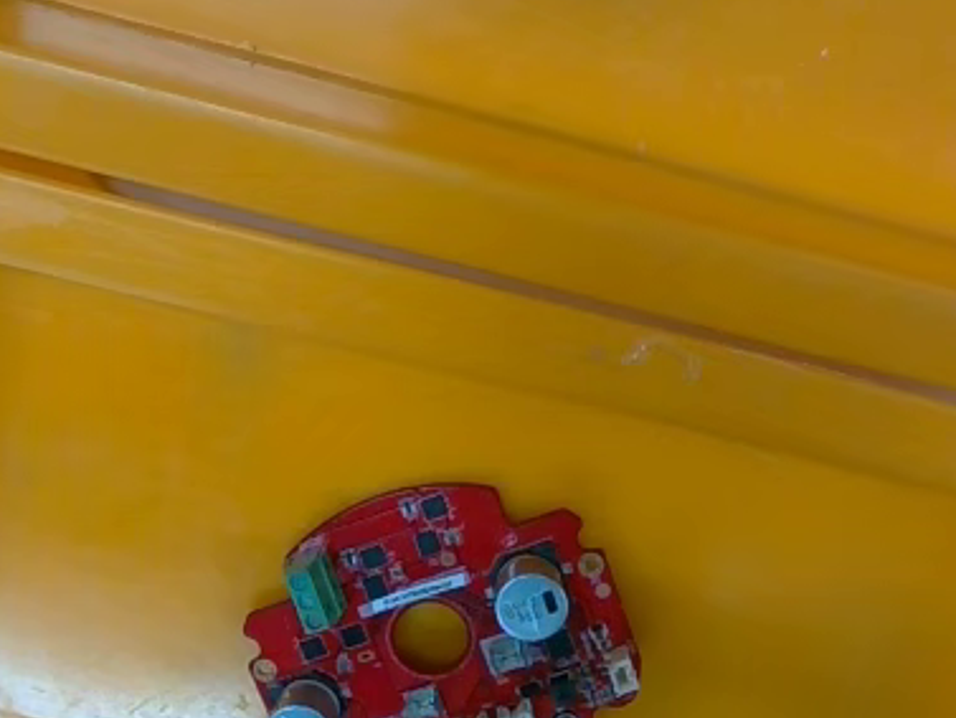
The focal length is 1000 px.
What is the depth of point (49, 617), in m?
0.254
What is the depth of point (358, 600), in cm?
24.2
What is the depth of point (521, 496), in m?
0.236
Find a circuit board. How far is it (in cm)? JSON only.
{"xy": [543, 630], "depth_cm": 22.2}
